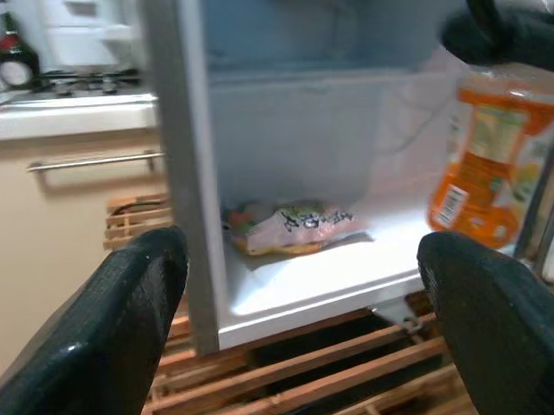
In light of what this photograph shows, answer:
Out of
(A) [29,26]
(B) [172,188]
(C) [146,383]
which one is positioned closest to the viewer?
(C) [146,383]

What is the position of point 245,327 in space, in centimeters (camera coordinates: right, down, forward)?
(-2.9, 10.7, 32.6)

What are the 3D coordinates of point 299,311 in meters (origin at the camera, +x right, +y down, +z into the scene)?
(0.021, 0.097, 0.340)

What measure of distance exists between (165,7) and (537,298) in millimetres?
242

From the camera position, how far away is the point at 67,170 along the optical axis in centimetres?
65.2

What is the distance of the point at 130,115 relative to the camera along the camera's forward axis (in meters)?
0.657

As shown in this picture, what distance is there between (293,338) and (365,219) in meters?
0.188

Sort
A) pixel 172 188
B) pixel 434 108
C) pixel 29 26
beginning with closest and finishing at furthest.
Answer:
1. pixel 172 188
2. pixel 434 108
3. pixel 29 26

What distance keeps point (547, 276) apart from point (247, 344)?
28.6cm

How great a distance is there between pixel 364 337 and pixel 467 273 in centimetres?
30.8

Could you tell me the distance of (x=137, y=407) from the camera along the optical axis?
7.1cm

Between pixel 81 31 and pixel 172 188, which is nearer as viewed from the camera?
pixel 172 188

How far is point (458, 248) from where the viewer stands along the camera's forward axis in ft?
0.274

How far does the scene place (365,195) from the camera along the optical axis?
518 mm

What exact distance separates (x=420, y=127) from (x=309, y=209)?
203 mm

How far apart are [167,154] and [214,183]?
0.040 meters

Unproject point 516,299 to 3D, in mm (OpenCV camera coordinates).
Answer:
(43, 16, 64)

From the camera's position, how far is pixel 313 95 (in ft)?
1.442

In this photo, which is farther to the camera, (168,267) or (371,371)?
(371,371)

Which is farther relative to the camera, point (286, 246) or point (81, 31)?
point (81, 31)

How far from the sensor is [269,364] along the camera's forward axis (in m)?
0.354

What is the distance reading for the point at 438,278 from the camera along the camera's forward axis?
0.092 metres

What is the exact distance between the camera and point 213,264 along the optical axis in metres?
0.301
